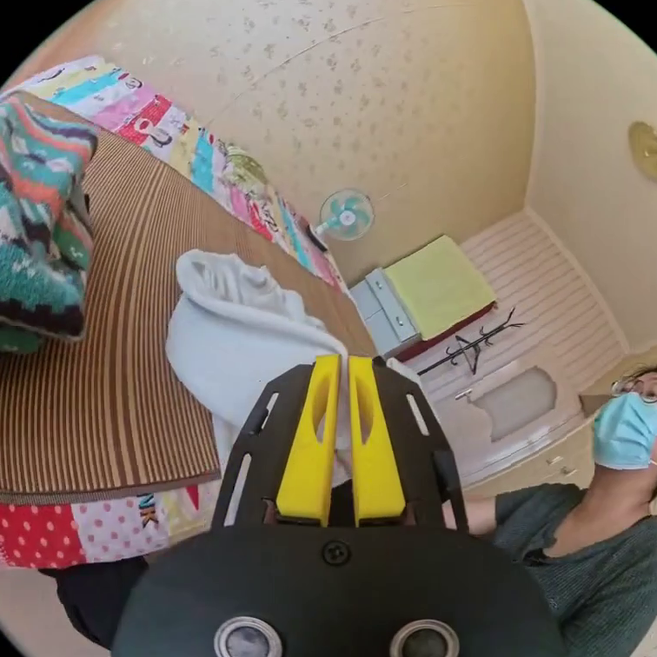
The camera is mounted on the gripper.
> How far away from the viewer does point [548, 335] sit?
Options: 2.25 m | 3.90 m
2.25 m
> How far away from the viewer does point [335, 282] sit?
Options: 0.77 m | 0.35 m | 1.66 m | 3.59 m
1.66 m
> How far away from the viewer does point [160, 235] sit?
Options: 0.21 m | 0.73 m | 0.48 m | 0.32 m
0.48 m
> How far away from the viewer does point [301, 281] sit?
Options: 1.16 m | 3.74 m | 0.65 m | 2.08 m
1.16 m
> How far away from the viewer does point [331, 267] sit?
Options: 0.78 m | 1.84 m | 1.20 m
1.84 m
